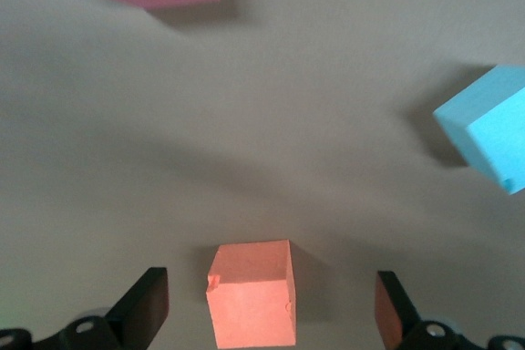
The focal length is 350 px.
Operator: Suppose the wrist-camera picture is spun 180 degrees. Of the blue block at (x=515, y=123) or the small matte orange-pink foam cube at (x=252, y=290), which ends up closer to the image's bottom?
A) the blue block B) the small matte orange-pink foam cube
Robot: A
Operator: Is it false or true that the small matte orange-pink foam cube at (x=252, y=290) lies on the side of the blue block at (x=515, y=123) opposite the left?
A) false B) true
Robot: A
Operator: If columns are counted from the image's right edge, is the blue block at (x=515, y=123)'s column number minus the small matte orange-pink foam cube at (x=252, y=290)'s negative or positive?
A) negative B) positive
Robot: A
